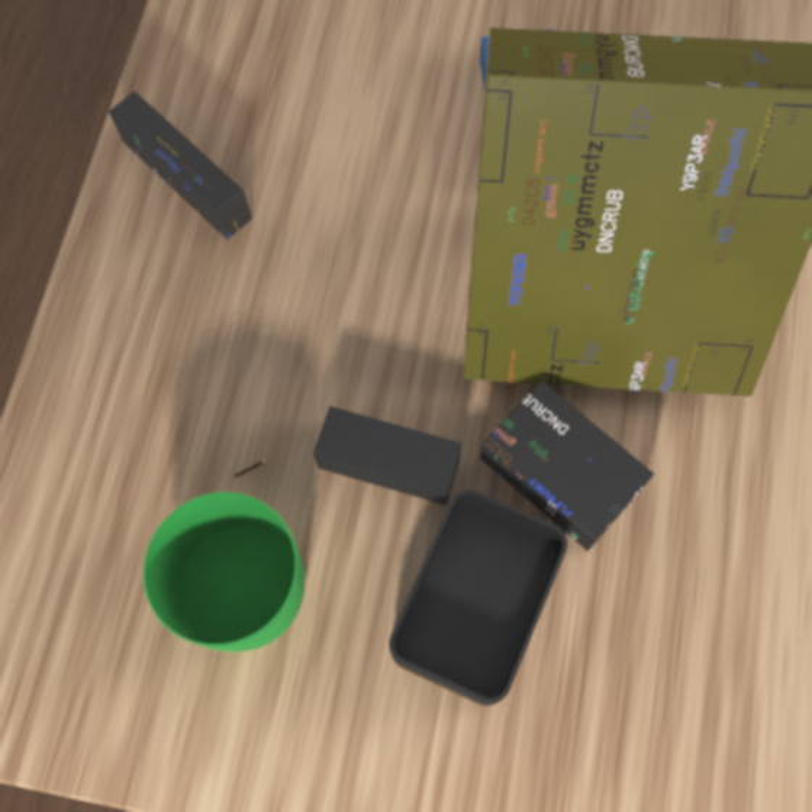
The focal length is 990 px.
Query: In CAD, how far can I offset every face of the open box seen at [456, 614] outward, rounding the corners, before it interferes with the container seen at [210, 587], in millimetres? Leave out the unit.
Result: 52
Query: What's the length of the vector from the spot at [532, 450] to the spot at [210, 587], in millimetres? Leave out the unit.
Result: 196
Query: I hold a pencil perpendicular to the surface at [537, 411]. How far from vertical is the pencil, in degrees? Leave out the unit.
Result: 0
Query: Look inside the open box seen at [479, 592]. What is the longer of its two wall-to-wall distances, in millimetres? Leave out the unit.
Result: 96
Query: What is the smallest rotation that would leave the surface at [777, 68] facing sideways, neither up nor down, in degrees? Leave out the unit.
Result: 67
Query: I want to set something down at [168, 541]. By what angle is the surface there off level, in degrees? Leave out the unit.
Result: 88
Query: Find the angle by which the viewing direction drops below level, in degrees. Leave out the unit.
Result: 70
